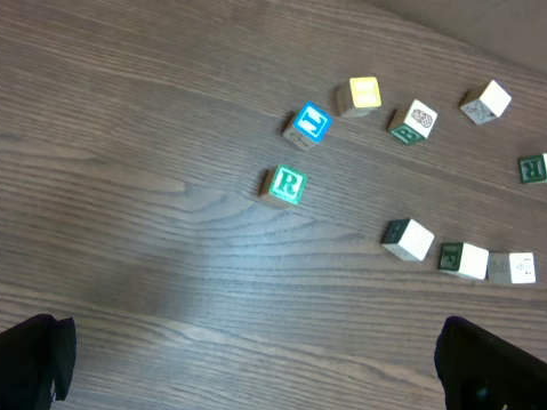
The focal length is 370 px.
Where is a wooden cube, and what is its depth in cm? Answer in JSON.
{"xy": [485, 102], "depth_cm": 39.4}
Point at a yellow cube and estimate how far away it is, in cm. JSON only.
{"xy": [359, 91], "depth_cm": 36.0}
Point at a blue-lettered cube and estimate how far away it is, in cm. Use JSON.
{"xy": [311, 123], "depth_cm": 34.5}
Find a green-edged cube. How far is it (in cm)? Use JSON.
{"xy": [286, 182], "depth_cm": 33.3}
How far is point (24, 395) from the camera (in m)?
0.08
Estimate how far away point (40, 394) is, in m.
0.09
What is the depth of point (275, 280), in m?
0.35
